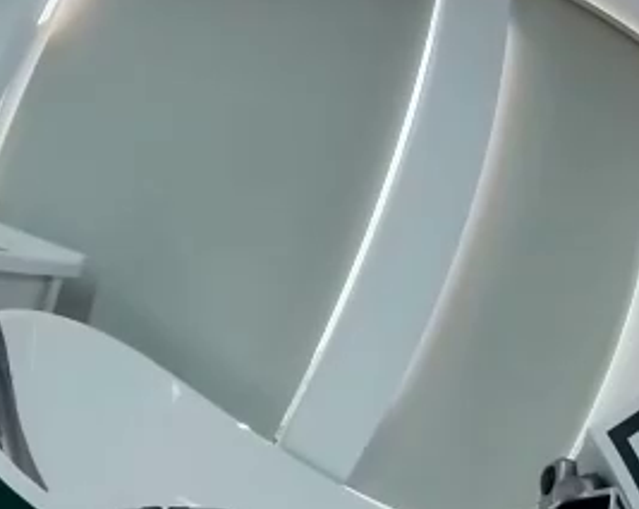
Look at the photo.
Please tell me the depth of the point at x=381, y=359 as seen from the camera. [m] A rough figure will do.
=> About 1.04m
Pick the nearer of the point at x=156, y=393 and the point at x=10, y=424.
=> The point at x=10, y=424
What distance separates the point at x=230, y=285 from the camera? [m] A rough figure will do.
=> About 1.14m
